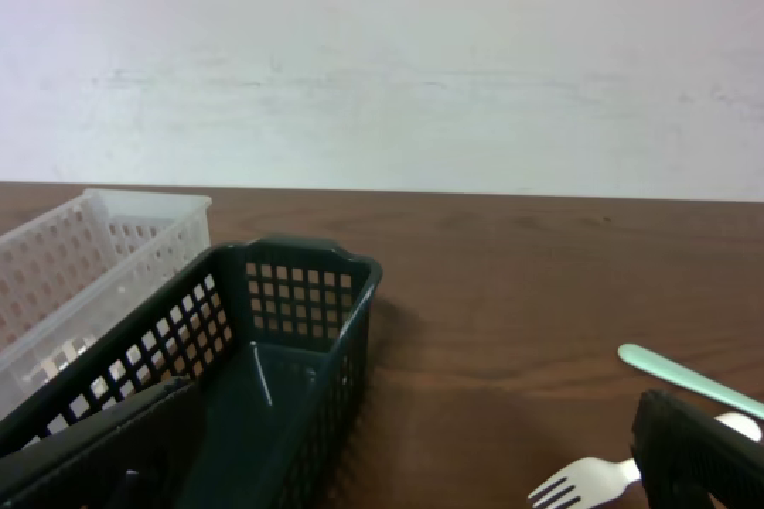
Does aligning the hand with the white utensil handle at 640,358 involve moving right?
yes

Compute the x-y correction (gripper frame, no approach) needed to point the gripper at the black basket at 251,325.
left 12.5cm; down 12.3cm

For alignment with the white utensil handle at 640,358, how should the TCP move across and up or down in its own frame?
right 16.8cm; down 14.4cm

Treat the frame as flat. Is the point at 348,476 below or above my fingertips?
below

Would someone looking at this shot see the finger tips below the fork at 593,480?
no

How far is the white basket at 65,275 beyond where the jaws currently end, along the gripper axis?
roughly 26.2cm

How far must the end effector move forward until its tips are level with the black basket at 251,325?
roughly 22.0cm

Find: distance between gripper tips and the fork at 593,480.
roughly 22.0cm

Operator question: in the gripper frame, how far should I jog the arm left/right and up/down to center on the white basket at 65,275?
left 29.2cm; down 10.3cm

